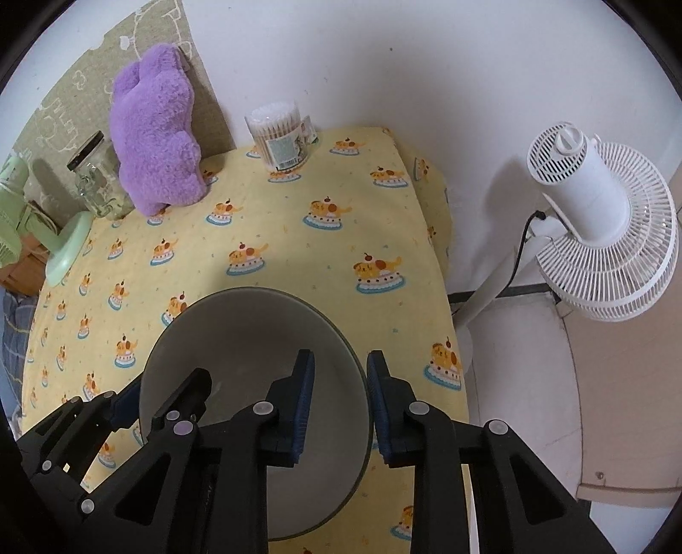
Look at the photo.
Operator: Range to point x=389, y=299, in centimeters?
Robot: It's about 18.9 cm away.
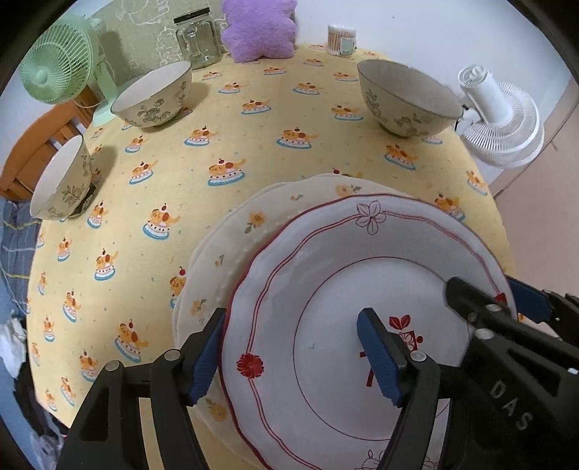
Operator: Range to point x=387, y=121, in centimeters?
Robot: It's about 18.4 cm away.
